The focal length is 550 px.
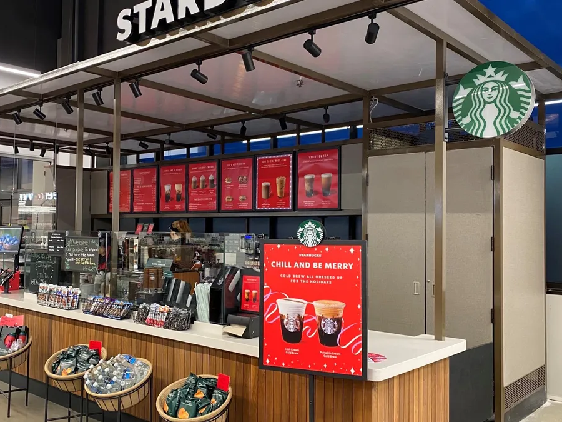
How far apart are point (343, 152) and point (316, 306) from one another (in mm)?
4044

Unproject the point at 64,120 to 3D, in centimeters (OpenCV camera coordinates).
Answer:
(-301, -126, 748)

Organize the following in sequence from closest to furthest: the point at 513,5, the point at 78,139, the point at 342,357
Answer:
the point at 342,357
the point at 78,139
the point at 513,5

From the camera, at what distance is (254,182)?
7796 mm

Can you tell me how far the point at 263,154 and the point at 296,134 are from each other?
60cm

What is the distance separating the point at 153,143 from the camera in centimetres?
952

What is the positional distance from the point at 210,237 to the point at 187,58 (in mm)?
1560

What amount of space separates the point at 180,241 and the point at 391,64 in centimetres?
241

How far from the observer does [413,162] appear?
216 inches

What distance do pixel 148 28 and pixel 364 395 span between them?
9.99 feet

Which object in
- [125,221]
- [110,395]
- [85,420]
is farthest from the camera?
[125,221]

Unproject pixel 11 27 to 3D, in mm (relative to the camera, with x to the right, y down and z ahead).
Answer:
(-5090, -3470, 10123)

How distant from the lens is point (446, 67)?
14.9 feet

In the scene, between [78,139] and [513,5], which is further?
[513,5]

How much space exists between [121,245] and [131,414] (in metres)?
1.43

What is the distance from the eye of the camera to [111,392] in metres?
3.83

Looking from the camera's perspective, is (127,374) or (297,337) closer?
(297,337)

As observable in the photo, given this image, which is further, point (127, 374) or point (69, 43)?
point (69, 43)

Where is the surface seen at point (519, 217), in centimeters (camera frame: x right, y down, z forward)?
(227, 6, 536)

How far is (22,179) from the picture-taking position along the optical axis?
9.03 metres

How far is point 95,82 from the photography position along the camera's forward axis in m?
5.41

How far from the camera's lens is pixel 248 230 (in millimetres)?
8305

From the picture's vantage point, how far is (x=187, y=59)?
460 centimetres
